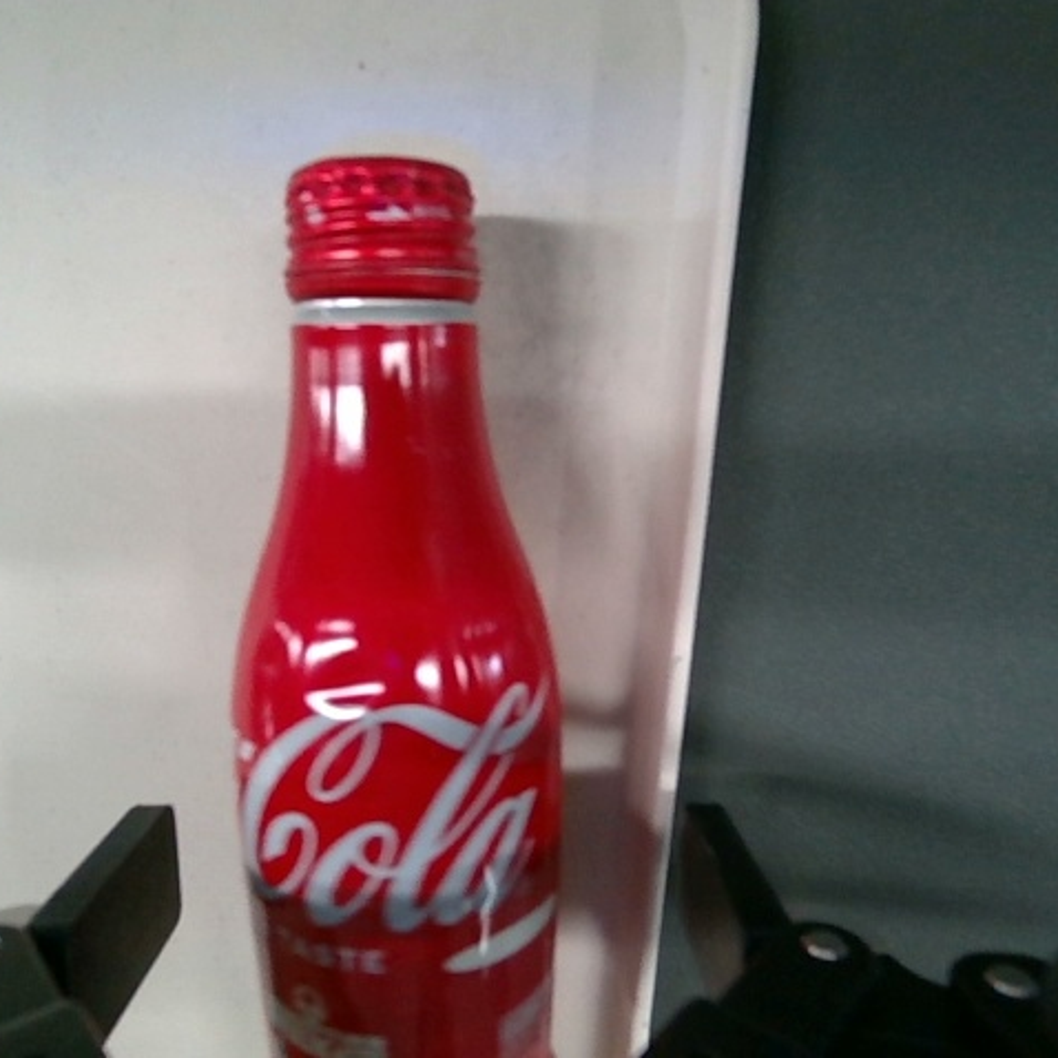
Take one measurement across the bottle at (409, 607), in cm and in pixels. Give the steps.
Real span ≈ 4.5 cm
Edges: (249, 607), (541, 607)
Apparent span = 541 - 249 = 292 px
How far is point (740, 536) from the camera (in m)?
0.159
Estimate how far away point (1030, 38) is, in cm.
13.8
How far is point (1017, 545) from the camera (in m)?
0.152
